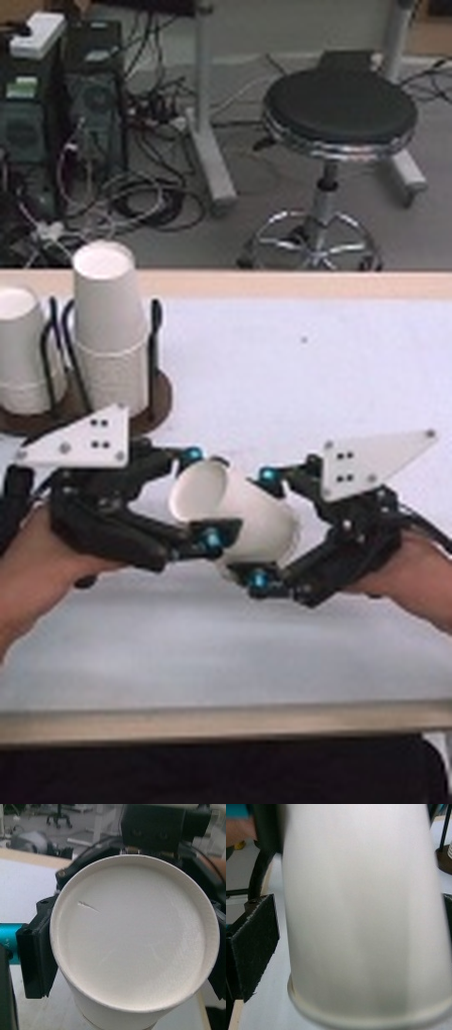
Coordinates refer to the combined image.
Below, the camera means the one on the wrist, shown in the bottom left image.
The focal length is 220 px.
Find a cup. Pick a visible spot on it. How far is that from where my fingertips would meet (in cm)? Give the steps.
Where the fingertips would meet: at (124, 923), depth: about 11.4 cm
Cup: at (134, 939), depth: about 8.2 cm
Forward = object depth - fingertip depth = 8.2 - 11.4 = -3.2 cm
Right of the fingertips: about 0.1 cm
Down from the fingertips: about 0.4 cm
Straight-line distance = sqrt(forward^2 + right^2 + down^2) = sqrt((-3.2)^2 + 0.1^2 + 0.4^2) = 3.2 cm
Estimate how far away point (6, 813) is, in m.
3.32
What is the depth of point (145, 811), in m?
0.14
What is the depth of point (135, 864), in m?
0.09
